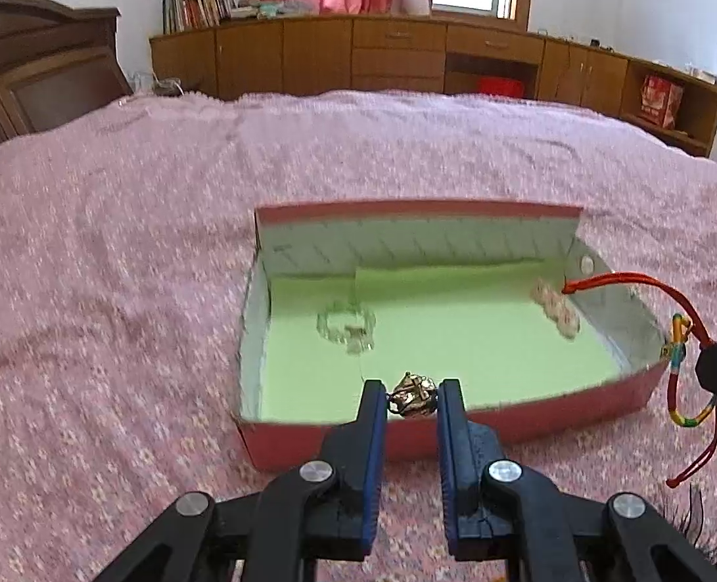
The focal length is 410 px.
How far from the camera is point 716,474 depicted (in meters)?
0.17

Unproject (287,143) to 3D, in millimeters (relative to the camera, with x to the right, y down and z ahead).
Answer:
(-109, -218, 569)

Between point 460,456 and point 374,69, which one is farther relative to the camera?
point 374,69

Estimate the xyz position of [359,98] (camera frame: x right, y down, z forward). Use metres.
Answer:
(-0.010, -0.565, 1.094)

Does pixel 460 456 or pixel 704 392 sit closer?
pixel 460 456

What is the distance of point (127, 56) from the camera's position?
5.050 ft

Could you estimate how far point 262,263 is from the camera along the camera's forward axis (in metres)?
0.31

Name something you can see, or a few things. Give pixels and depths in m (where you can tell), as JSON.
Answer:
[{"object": "small gold ornament", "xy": [414, 394], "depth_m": 0.123}, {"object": "pink flowered bedspread", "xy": [87, 304], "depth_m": 0.322}, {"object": "clear bead bracelet", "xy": [345, 327]}, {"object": "pink bead bracelet", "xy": [557, 307]}, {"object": "red box", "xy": [284, 443], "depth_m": 0.190}]

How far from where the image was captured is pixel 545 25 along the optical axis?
6.822ft

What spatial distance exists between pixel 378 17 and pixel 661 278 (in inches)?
80.24

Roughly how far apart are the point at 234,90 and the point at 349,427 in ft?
7.46

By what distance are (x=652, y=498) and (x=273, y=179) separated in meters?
0.51

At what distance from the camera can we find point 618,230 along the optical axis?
41.1cm

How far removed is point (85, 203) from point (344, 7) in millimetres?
2170

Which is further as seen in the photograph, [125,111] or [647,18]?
[647,18]

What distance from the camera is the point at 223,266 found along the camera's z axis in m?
0.37

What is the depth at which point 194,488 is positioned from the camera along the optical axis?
196 mm

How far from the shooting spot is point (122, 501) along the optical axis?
18.4 centimetres
